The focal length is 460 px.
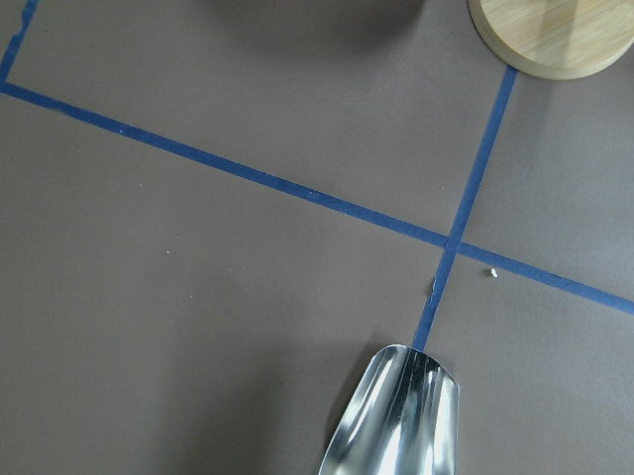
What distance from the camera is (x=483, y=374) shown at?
0.36 meters

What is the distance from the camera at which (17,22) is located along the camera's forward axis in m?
0.38

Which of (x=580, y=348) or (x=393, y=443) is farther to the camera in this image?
(x=580, y=348)

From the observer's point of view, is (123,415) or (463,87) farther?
(463,87)

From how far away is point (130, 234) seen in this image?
370mm

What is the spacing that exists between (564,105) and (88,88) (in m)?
0.40

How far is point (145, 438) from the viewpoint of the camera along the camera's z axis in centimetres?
35.7

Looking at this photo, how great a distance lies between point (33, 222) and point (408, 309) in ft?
1.02

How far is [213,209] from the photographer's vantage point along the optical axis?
37.3 cm

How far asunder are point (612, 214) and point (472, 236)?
0.388ft

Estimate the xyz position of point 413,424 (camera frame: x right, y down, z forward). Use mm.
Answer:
(71, 140, 341)

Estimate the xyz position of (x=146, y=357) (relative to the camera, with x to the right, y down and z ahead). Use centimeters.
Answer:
(-13.6, 9.7, 36.3)

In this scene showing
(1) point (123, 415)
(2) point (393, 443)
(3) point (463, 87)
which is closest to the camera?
(2) point (393, 443)

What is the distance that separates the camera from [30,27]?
0.38 meters

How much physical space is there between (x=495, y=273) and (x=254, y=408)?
22.1 centimetres

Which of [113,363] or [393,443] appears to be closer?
[393,443]

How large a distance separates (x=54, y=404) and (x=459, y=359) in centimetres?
32.1

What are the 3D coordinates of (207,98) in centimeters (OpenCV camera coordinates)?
(-9.2, -11.4, 38.0)

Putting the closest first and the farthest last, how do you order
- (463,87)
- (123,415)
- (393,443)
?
(393,443) → (123,415) → (463,87)

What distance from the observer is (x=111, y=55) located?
15.03 inches

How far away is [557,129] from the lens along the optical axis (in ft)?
1.25

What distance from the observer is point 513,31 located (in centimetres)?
37.4

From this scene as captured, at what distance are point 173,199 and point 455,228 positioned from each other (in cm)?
23.0
